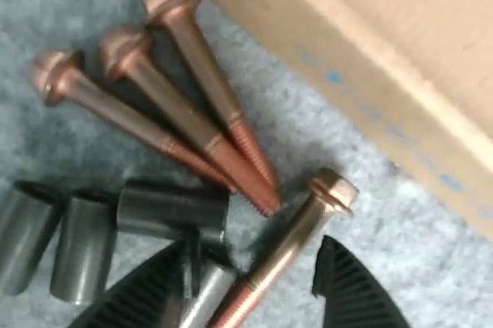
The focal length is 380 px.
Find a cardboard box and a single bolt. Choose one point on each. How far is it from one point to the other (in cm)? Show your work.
Cardboard box: pixel (356, 73), depth ≈ 9.1 cm
Single bolt: pixel (288, 253), depth ≈ 12.8 cm
Gap across the image ≈ 5.1 cm
Depth gap = 12.8 - 9.1 = 3.7 cm
Total distance = √(gap across the image² + depth gap²) = √(5.1² + 3.7²) = 6.3 cm
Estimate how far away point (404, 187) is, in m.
0.14
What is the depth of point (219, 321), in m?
0.13
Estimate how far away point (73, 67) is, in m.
0.12
